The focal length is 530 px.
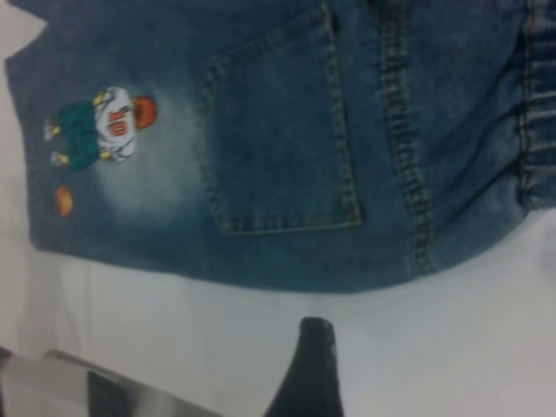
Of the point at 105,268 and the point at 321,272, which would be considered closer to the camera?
the point at 321,272

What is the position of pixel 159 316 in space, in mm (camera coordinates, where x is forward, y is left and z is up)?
(424, 91, -83)

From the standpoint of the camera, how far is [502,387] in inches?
10.01

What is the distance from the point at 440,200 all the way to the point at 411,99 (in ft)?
0.167

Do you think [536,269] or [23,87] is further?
[23,87]

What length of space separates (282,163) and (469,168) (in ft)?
0.381

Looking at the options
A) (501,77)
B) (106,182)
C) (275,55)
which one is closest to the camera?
(501,77)

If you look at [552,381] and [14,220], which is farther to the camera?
[14,220]

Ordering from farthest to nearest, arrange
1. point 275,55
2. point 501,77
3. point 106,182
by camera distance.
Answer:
point 106,182 > point 275,55 > point 501,77

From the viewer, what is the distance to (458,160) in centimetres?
24.7

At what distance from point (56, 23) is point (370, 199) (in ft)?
1.161

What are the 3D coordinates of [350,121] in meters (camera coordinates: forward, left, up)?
(0.284, -0.041, 0.049)

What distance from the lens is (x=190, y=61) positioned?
368mm

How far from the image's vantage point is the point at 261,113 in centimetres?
33.1

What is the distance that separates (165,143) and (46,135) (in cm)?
17.9

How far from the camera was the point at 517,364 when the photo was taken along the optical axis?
0.816 ft

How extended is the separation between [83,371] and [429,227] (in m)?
0.378

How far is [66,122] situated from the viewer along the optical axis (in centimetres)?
48.4

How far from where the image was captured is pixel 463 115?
0.799 ft

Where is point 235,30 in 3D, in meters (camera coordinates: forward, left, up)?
(0.336, 0.024, 0.115)

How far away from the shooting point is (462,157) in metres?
0.246

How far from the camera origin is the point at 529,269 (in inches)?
9.55

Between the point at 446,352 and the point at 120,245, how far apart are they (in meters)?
0.284
